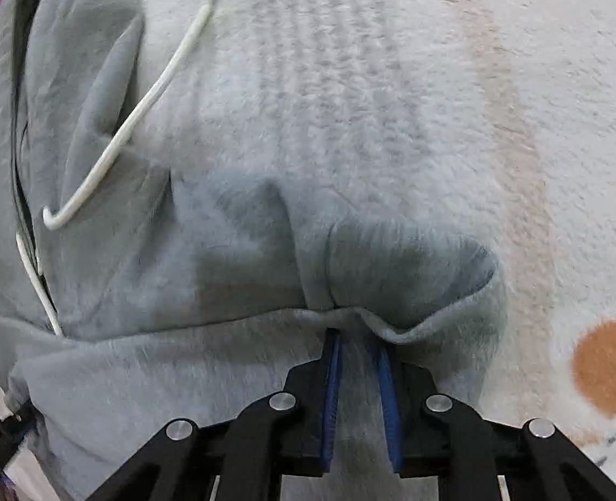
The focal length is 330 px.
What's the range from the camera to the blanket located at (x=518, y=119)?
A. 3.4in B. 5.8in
A
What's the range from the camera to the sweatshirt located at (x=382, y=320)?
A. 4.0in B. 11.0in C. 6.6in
A
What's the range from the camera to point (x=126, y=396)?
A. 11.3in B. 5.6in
B
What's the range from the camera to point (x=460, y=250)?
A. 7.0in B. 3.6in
B
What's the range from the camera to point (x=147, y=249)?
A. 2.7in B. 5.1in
B
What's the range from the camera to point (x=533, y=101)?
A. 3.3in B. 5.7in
A
